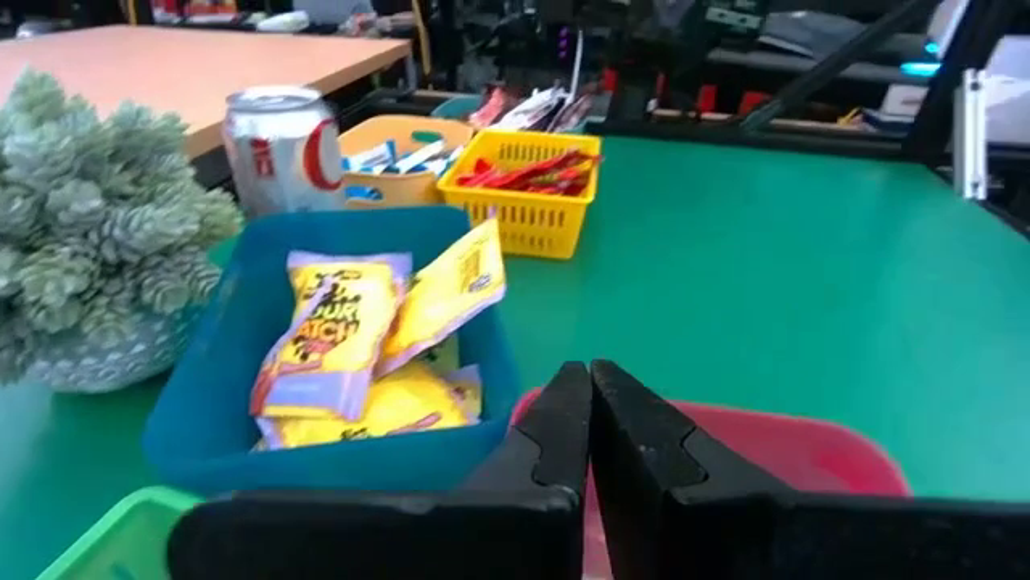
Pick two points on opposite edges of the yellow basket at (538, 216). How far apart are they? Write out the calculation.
Physical span ≈ 11.4 cm
Edges: (438, 184), (592, 199)
Span in pixels = √((592 - 438)² + (199 - 184)²) = 155 px
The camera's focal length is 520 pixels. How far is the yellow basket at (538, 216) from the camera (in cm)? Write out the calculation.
Depth = focal length · physical span / span in pixels = 520 · 11.4 / 155 = 38.2 cm
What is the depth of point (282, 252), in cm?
31.3
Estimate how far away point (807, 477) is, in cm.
18.4
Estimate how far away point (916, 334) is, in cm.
34.3
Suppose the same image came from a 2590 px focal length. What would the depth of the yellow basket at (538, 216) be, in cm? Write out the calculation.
Depth = focal length · physical span / span in pixels = 2590 · 11.4 / 155 = 190.5 cm
